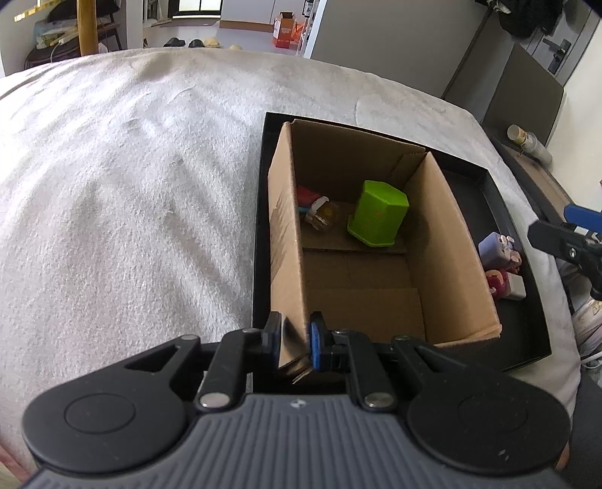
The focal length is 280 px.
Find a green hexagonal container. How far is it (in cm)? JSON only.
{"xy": [378, 213], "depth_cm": 24.8}
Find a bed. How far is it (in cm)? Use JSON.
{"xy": [132, 188], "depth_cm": 27.4}
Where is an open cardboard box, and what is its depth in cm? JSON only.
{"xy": [433, 241], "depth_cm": 23.7}
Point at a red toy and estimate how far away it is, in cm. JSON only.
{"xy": [307, 196], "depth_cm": 26.4}
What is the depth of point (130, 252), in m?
0.238
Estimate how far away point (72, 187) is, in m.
0.258
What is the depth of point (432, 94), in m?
1.462
